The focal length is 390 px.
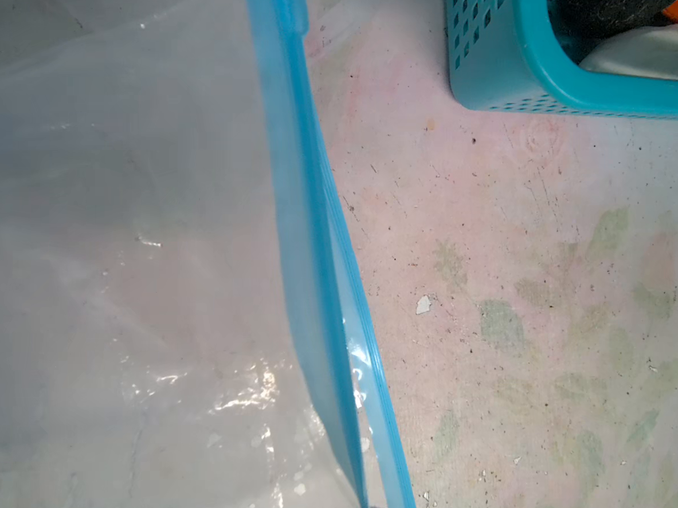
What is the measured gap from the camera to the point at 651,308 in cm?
30.1

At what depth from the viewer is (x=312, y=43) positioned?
0.758 ft

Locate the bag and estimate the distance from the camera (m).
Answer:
(67, 228), 0.197 m

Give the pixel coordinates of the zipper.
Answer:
[305,198]

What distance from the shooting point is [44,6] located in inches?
7.83

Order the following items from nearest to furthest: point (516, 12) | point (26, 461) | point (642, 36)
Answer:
point (516, 12)
point (26, 461)
point (642, 36)

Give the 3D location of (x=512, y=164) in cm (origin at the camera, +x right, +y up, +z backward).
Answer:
(12.0, 5.6, -26.6)

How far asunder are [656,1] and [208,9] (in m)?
0.250

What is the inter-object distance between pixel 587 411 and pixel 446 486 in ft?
0.437

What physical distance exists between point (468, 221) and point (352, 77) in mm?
111

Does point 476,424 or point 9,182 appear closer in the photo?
point 9,182

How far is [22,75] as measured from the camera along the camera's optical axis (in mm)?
195

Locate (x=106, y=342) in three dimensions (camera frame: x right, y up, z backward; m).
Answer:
(-0.117, -0.043, -0.199)

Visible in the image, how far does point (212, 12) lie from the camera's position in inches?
8.57

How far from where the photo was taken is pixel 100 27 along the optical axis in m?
0.204

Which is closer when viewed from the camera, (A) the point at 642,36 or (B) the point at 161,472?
(B) the point at 161,472

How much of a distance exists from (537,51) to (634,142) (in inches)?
7.84

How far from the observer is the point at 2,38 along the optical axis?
0.637 feet

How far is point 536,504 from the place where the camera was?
0.267 meters
